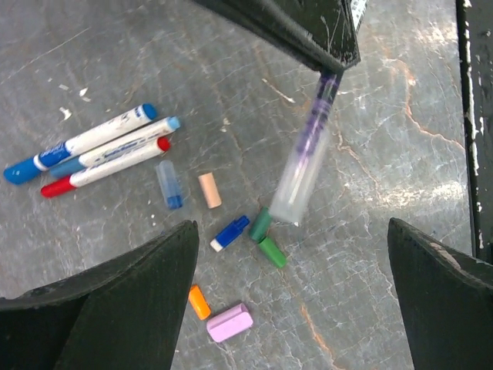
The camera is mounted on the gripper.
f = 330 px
Question: Given the gripper's current pointing direction, how far ahead of the fingertips is the orange pen? [millimetres] Roughly is fine. Say it as you would aloud.
Answer: Thirty-four millimetres

Question: Which way is the orange pen, left or right of the gripper jaws?
Answer: Left

Question: Find the left/right offset of the blue cap at <65, 169> relative to the tips of the gripper. [millimetres] Roughly is fine. Say it as you would aloud.
Answer: Two hundred millimetres to the left

Question: The blue cap at <65, 169>: how far in front of the fingers, along the direction the hand points? [millimetres] Roughly is fine. Say it as you would aloud.
Answer: One hundred sixteen millimetres

